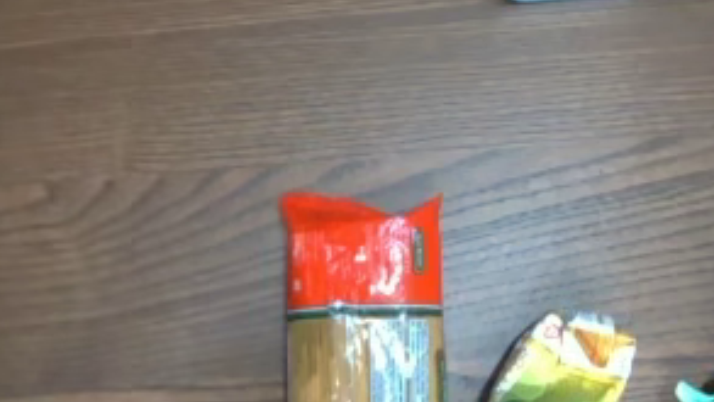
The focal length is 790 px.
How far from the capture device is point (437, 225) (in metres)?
0.443

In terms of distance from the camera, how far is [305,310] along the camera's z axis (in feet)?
1.386

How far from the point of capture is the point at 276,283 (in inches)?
17.89

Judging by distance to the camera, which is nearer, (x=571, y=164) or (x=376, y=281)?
(x=376, y=281)

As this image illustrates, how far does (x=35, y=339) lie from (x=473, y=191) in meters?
0.266

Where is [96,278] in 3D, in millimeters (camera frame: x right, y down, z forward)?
(-150, 45, 458)

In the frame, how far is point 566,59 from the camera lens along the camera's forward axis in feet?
1.571

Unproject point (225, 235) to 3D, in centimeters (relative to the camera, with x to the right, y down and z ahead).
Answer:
(-7.6, 2.0, 46.2)

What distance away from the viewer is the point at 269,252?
0.459m

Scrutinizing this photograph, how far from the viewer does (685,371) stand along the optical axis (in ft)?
1.432

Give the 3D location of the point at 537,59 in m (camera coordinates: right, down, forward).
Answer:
(0.109, -0.085, 0.479)

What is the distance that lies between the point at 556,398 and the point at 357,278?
0.119 m

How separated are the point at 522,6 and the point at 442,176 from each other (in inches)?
4.70

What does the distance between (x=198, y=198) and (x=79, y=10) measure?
0.144 metres

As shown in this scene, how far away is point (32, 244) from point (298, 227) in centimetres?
15.9

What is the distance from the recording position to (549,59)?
479 millimetres

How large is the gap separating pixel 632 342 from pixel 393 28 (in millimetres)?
230

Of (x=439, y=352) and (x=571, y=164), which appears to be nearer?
(x=439, y=352)

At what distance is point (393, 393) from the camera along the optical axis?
0.405 meters

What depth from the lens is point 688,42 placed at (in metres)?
0.479

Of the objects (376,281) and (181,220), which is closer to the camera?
(376,281)
